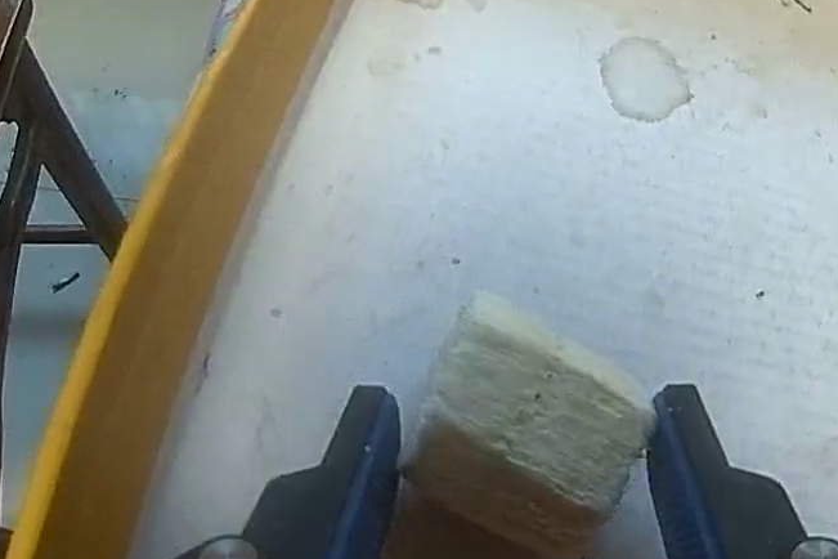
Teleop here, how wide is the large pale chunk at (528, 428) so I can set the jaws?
About 3.2 centimetres across.
